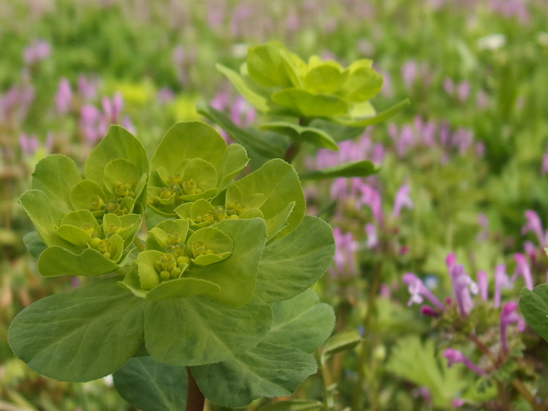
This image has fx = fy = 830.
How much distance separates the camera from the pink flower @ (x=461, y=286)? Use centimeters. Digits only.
21.3
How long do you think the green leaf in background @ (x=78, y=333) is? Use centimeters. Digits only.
2.3
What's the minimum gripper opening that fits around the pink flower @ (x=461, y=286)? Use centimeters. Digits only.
0.5
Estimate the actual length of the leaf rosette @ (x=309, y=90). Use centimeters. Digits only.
4.1
